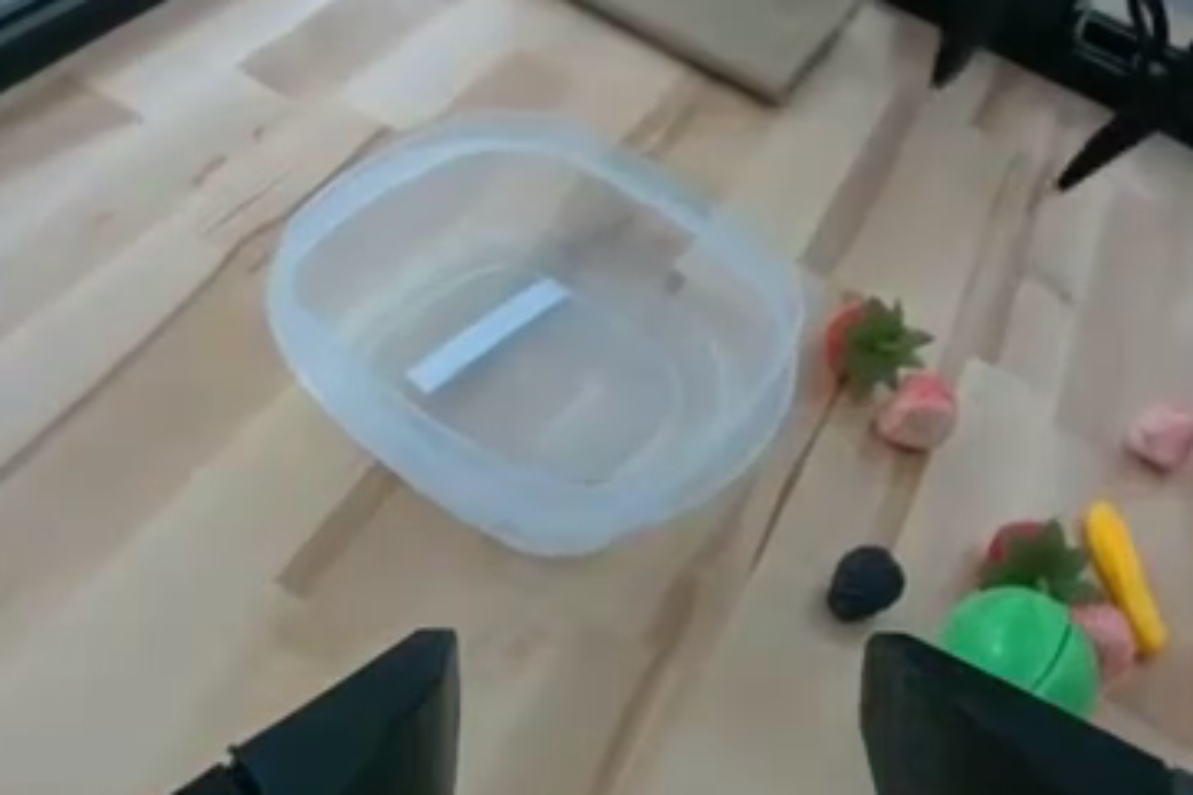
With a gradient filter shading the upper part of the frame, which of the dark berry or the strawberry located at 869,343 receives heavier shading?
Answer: the strawberry
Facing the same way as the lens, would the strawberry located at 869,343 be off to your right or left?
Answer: right
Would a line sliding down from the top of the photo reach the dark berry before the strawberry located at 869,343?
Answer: no
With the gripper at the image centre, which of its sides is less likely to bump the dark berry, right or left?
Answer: left
